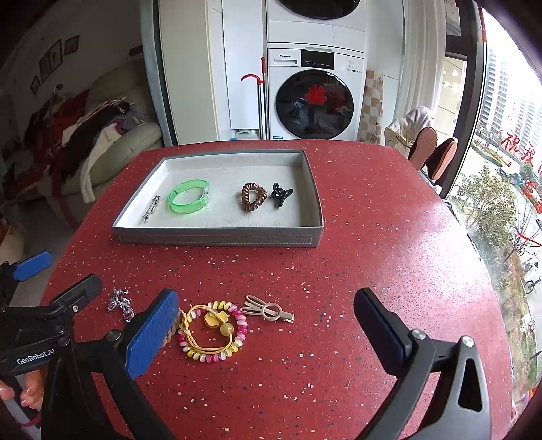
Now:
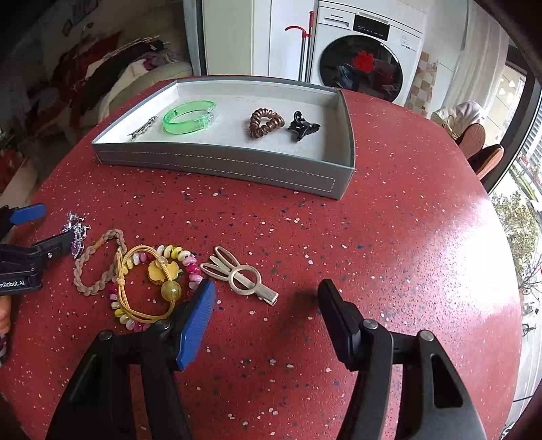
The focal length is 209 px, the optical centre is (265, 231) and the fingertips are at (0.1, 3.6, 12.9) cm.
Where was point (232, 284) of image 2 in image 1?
[264, 316]
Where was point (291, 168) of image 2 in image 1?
[282, 235]
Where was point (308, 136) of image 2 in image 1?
[286, 200]
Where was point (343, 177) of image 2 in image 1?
[317, 233]
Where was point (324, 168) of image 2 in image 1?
[304, 230]
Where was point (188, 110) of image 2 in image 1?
[185, 188]
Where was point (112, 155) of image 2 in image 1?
[134, 237]
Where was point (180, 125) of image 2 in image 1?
[185, 206]
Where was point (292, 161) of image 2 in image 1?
[282, 230]
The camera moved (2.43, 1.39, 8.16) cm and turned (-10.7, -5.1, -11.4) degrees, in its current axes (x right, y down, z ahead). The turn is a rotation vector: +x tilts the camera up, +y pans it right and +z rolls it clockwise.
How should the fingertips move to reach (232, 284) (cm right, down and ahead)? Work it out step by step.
In image 1: (264, 316)
Lens distortion: small
With the camera's turn undone = (264, 316) rotated by (10.7, 5.1, 11.4) degrees = (270, 274)
Shift in x = 270 - 232 = 38 px
Pixels from centre = 270 - 265 = 5 px
Depth = (focal length * move right - pixels from centre * move ahead) / shift = (209 * 2.43 - 5 * 8.16) / 38 = (507.87 - 40.8) / 38 = 467.07 / 38 = 12.3 cm
Right of the camera ~ -2.0 cm
Down from the camera ~ 3.3 cm
Offset = (right, down, depth) - fingertips = (-2.0, 3.3, 12.3) - (0.1, 3.6, 12.9) = (-2.1, -0.3, -0.6) cm
Would the fingertips close on that exact spot? maybe
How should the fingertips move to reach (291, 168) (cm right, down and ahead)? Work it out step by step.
In image 1: (282, 235)
Lens distortion: small
With the camera's turn undone = (282, 235) rotated by (10.7, 5.1, 11.4) degrees = (304, 201)
Shift in y = 201 - 168 = 33 px
Pixels from centre = 201 - 231 = -30 px
Depth = (focal length * move down - pixels from centre * move ahead) / shift = (209 * 1.39 - (-30) * 8.16) / 33 = (290.51 - (-244.8)) / 33 = 535.31 / 33 = 16.2 cm
Right of the camera = (x - centre x) * depth / focal length = (291 - 265) * 16.2 / 209 = 2.0 cm
Down from the camera = (y - centre y) * depth / focal length = (168 - 231) * 16.2 / 209 = -4.9 cm
Offset = (right, down, depth) - fingertips = (2.0, -4.9, 16.2) - (0.1, 3.6, 12.9) = (1.9, -8.5, 3.3) cm
Would the fingertips close on that exact spot? no
